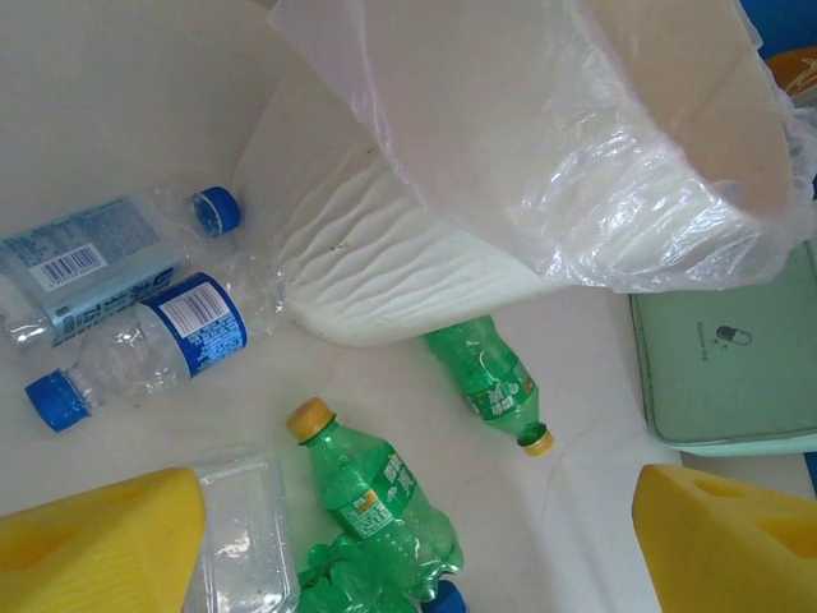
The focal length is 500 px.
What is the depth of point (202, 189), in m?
0.385
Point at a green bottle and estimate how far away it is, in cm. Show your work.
Pixel: (370, 492)
Edges: (301, 407), (439, 576)
Size in pixels = √((439 - 301)² + (576 - 407)²) = 218 px
Real size ≈ 15.1 cm
Depth = focal length × real size / size in pixels = 500 × 15.1 / 218 = 34.6 cm
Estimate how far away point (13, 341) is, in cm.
24.9
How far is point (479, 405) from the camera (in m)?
0.452
